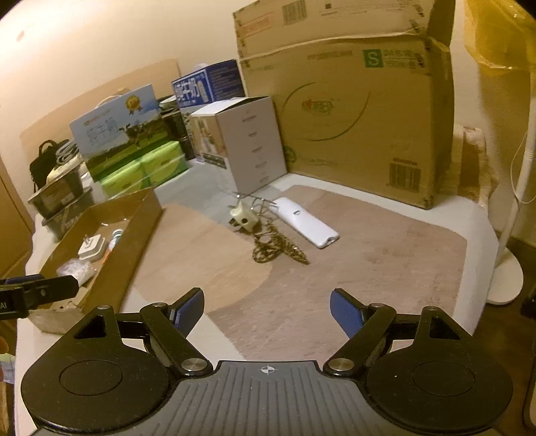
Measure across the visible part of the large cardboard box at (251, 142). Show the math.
Real size ≈ 17.2 cm
Edge pixels: (202, 155), (280, 136)
Size in pixels = sqrt((280 - 202)^2 + (155 - 136)^2) = 80 px
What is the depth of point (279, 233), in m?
0.389
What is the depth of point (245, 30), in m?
0.395
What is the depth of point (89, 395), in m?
0.036
